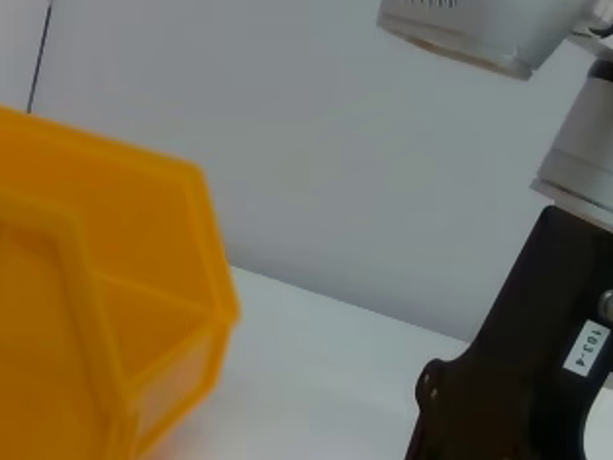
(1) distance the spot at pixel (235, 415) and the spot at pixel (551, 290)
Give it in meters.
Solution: 0.222 meters
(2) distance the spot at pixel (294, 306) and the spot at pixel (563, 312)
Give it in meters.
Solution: 0.394 meters
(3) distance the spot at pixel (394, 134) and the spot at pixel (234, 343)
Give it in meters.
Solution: 0.222 meters
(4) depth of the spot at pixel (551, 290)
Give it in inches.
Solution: 16.1 inches
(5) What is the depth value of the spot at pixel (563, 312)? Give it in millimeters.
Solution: 404 millimeters
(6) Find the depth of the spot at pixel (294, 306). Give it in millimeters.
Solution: 787 millimeters
